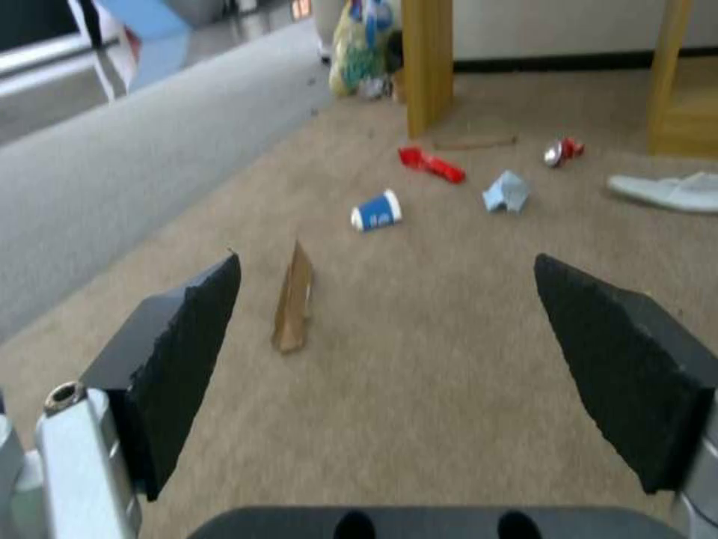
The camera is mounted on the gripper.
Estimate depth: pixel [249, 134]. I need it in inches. 65.0
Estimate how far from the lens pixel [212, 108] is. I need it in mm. 2113
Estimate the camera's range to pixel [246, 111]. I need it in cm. 192.5
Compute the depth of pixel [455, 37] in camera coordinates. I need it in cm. 166.6
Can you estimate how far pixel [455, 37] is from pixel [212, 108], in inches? 54.9
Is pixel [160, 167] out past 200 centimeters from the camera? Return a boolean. False
